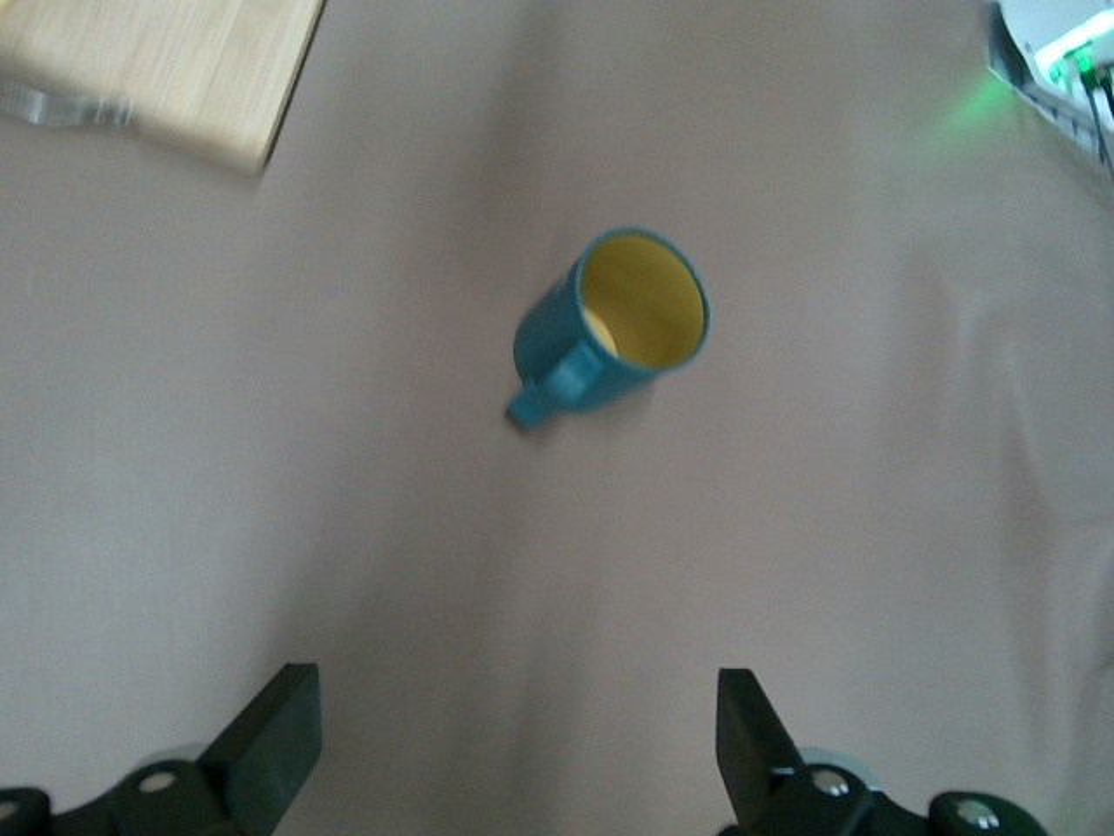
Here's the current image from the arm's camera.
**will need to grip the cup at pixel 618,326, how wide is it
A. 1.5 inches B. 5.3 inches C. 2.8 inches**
C.

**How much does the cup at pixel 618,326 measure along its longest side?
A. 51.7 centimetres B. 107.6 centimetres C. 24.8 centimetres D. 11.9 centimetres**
D.

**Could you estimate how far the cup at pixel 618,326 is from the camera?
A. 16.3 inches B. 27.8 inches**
A.

